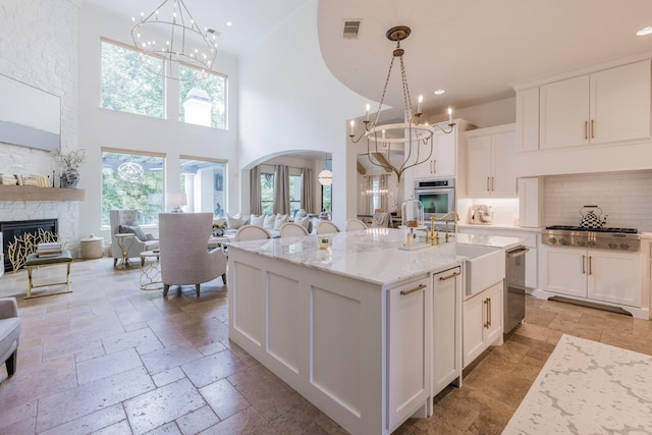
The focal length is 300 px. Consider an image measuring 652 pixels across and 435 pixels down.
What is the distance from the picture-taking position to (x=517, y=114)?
159 inches

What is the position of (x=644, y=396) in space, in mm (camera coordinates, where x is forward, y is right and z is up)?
(1941, 2037, -1147)

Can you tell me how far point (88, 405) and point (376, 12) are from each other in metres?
3.44

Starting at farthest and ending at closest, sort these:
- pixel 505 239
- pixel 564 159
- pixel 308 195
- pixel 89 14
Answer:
pixel 308 195 → pixel 89 14 → pixel 564 159 → pixel 505 239

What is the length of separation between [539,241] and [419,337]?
10.6 feet

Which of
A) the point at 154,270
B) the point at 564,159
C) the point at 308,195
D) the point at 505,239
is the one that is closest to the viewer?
the point at 505,239

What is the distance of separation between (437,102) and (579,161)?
2.04m

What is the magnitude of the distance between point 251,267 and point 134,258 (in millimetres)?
5269

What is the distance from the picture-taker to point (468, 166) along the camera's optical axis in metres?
4.72

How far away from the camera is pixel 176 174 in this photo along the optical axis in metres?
8.20

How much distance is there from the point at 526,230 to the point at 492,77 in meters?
2.01

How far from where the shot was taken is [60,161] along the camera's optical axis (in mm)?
6242

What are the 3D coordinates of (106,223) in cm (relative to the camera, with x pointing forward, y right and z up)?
(725, -525, -15)

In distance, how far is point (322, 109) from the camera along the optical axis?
255 inches

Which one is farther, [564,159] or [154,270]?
[154,270]

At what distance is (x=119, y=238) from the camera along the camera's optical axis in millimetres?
5578

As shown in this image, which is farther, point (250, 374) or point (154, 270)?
point (154, 270)

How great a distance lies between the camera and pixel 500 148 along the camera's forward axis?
4.38 metres

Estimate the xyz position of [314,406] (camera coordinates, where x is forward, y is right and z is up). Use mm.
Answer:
(1811, -70, -1131)

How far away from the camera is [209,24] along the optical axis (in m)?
7.42

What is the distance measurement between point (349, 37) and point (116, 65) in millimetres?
7252

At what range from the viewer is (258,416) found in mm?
1746
